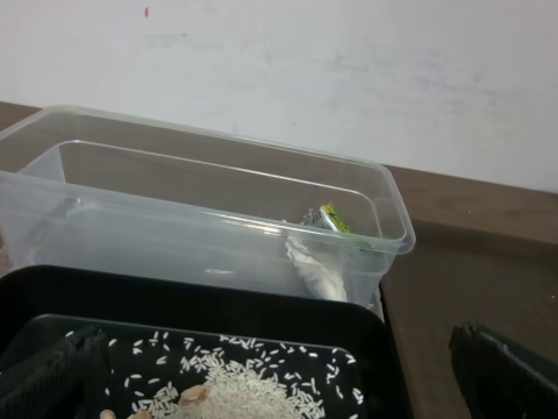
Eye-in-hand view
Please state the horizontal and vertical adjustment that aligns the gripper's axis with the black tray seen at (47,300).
16.6 centimetres left and 10.4 centimetres down.
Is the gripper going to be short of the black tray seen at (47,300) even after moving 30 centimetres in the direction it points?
No.
